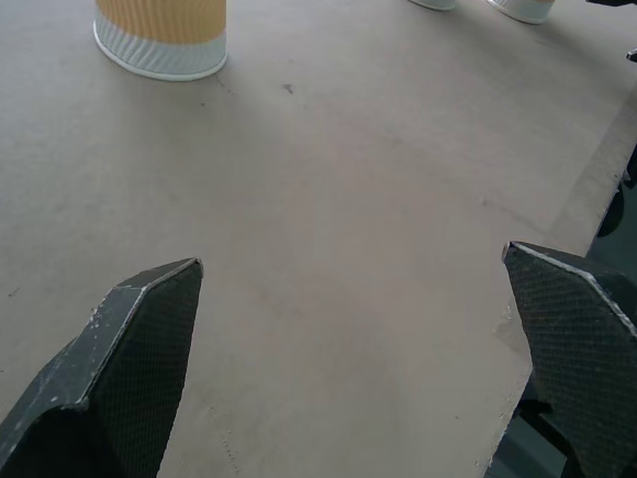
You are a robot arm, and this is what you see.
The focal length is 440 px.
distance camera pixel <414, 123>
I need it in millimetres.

~262 millimetres

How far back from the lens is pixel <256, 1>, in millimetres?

~303 millimetres

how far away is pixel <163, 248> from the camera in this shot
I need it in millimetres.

~158 millimetres

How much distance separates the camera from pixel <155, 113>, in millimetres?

~202 millimetres

